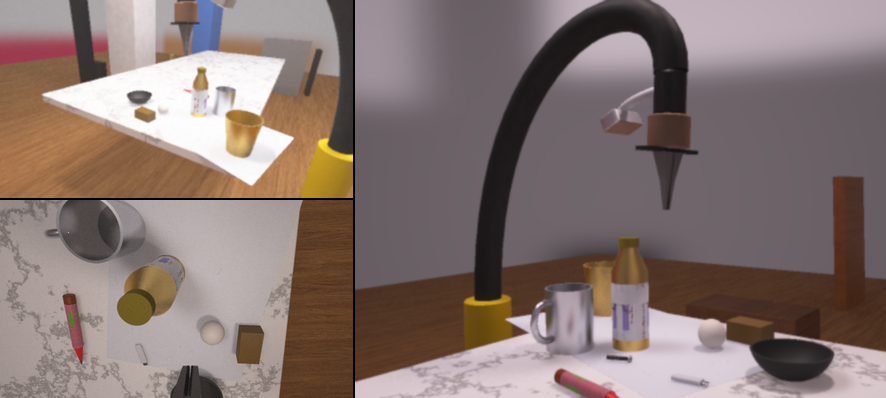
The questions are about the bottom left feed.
The side offset from the fingertips to the marker seen at 73,324 works out to 20.3 cm to the left.
The bowl seen at 208,397 has a depth from the camera of 41.2 cm.
For the fingers to line up with the ball seen at 212,332, the hand should shift 2.2 cm to the right.
The planar move that aligns the end effector with the bowl seen at 208,397 is 1.7 cm to the right and 22.2 cm down.
Aligning the fingers with the bottle seen at 150,290, as seen in the wrist camera, takes a vertical move of 3.8 cm up.
I need to move sideways to line up with the mug seen at 98,229, and the move is 13.9 cm to the left.
In this image, the depth of the marker seen at 73,324 is roughly 34.4 cm.
